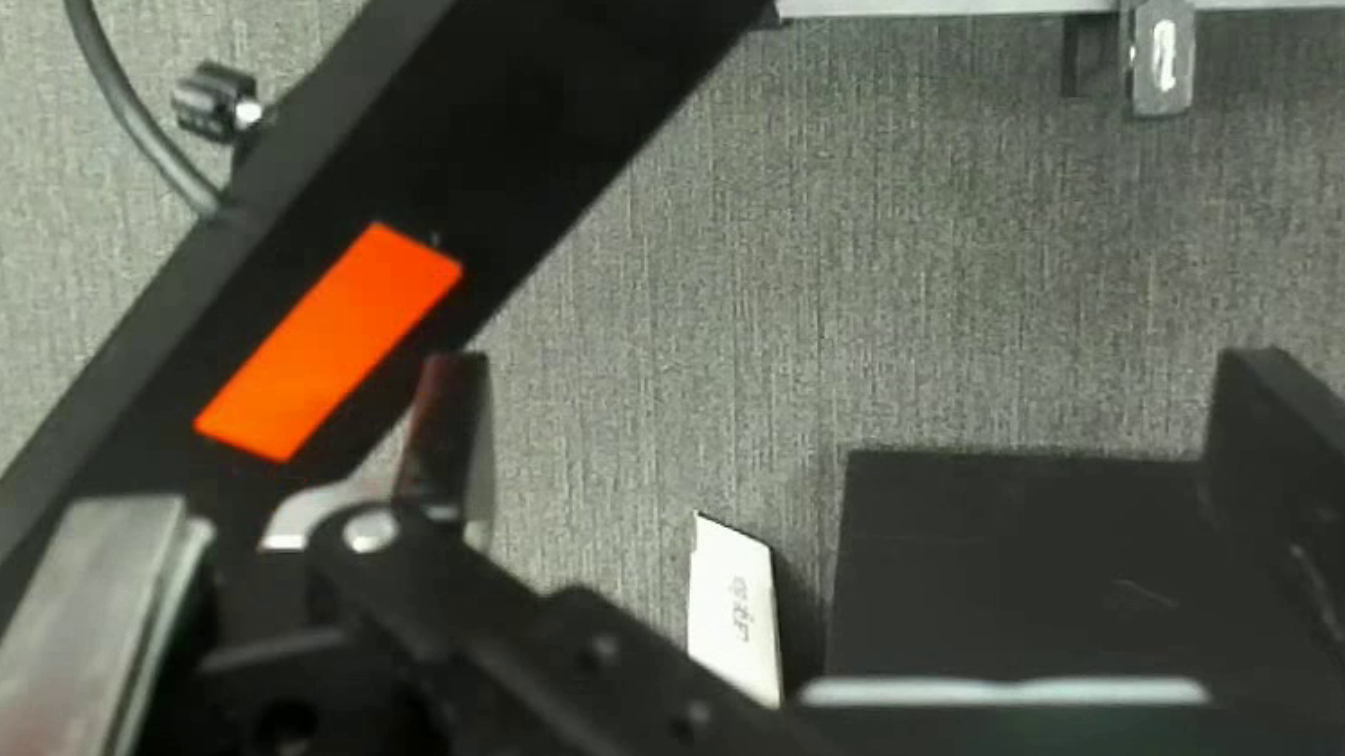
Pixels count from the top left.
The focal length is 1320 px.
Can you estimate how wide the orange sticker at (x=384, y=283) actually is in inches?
around 0.5 inches
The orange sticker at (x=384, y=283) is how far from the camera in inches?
around 6.7 inches
